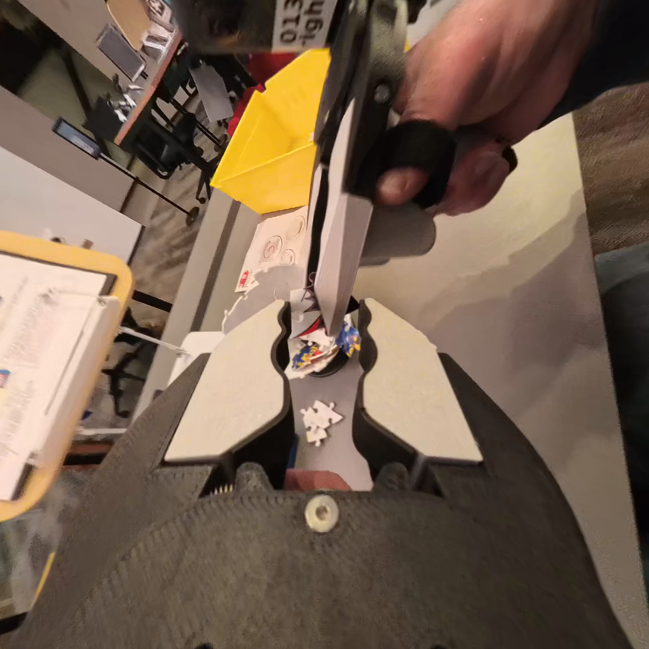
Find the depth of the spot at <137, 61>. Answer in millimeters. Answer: 2477 millimeters
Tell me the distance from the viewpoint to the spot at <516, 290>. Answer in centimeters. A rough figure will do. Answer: 23 centimeters
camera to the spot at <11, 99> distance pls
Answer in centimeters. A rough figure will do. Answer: 493 centimeters
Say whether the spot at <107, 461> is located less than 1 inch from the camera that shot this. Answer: Nope
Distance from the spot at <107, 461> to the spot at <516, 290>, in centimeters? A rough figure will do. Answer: 27 centimeters
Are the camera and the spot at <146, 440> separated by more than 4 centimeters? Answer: Yep
